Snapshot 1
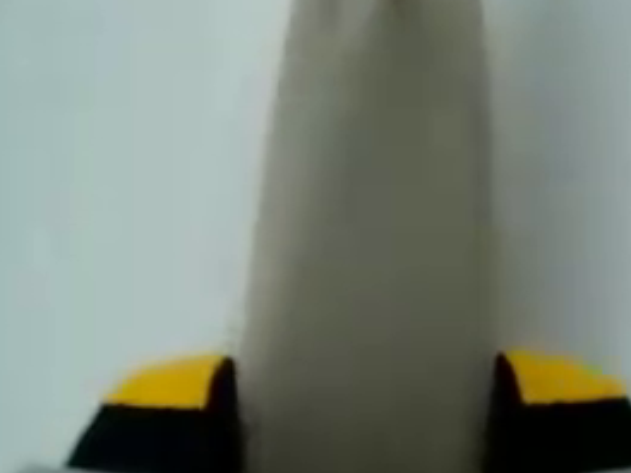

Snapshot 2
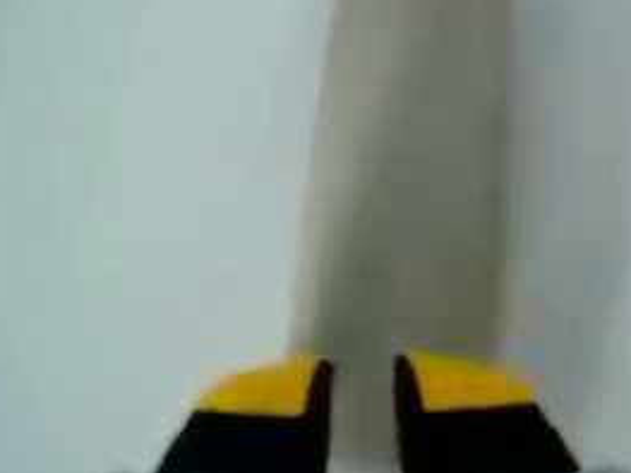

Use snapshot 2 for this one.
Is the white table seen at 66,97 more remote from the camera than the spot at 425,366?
Yes
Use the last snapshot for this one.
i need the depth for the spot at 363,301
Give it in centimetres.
14 centimetres
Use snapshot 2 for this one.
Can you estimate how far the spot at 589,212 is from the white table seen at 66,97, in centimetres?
20 centimetres
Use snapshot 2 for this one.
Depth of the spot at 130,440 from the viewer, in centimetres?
16 centimetres
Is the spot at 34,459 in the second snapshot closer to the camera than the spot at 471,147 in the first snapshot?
No
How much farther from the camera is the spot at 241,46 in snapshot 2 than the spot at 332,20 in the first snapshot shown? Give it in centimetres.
4 centimetres
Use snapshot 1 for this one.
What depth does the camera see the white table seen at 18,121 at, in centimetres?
16 centimetres
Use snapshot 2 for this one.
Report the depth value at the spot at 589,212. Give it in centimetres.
15 centimetres
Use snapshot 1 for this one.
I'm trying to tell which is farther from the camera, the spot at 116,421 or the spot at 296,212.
The spot at 296,212
